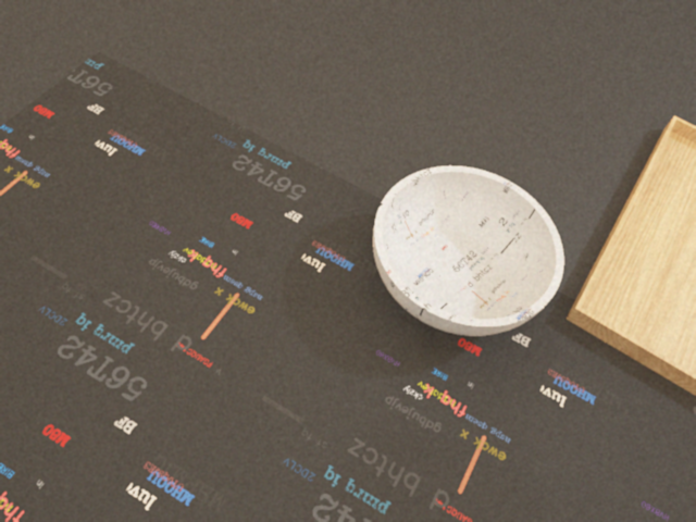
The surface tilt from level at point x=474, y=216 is 45 degrees.
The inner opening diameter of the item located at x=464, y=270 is 96 mm.
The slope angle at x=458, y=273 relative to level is 0 degrees.
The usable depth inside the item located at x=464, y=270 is 33 mm.
